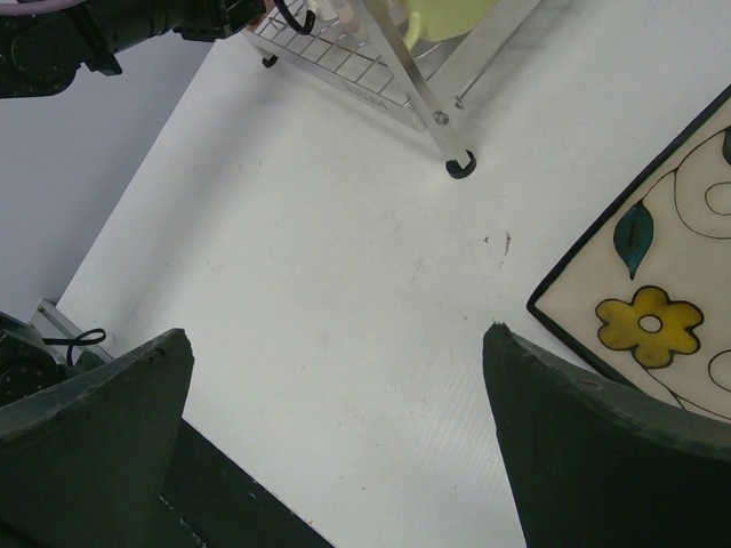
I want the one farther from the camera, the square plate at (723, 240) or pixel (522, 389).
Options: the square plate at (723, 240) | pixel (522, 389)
the square plate at (723, 240)
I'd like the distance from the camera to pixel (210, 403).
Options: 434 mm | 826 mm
434 mm
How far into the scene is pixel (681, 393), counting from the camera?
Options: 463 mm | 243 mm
243 mm
